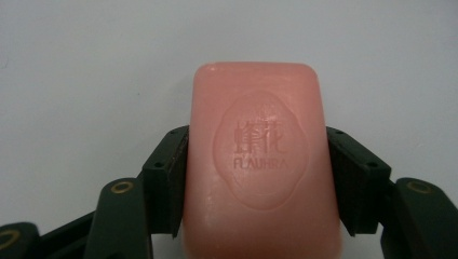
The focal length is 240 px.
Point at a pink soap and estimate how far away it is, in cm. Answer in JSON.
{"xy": [261, 214], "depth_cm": 7.3}
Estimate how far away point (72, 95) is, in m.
0.125
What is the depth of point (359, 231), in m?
0.073
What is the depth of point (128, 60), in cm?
13.2
